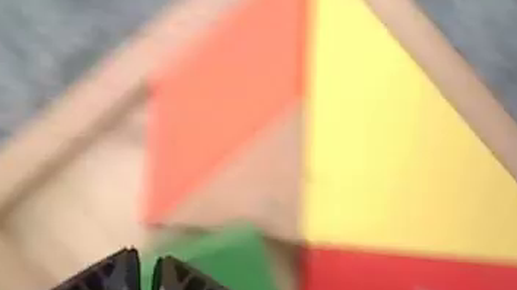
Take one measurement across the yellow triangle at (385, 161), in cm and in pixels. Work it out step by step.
True size ≈ 4.6 cm
Endpoints: (302, 231), (450, 107)
Size in the image = √((450 - 302)² + (231 - 107)²) = 193 px
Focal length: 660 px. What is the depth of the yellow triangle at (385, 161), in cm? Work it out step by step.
Depth = focal length · true size / size in the image = 660 · 4.6 / 193 = 15.7 cm
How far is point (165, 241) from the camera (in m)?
0.16
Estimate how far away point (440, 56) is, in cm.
16.1
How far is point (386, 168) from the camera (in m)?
0.16
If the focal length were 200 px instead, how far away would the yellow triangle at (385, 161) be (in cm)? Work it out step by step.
Depth = focal length · true size / size in the image = 200 · 4.6 / 193 = 4.8 cm
